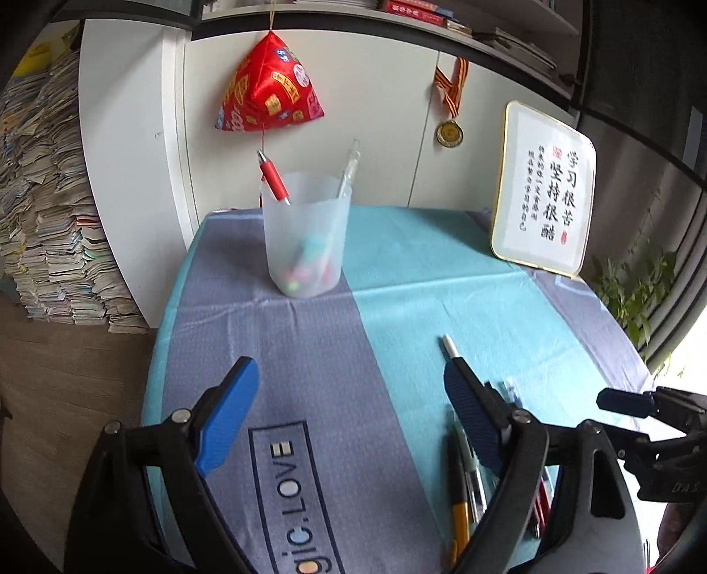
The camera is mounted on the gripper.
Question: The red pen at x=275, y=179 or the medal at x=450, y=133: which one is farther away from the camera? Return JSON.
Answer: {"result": "medal"}

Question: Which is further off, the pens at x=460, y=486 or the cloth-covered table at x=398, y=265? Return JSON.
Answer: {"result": "cloth-covered table"}

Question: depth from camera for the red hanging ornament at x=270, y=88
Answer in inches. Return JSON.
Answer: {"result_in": 11.5}

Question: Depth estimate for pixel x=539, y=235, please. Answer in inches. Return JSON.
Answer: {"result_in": 12.8}

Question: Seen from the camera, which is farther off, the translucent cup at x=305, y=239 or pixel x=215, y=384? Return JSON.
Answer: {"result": "translucent cup at x=305, y=239"}

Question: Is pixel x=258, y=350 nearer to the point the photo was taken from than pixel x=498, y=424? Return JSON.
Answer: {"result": false}

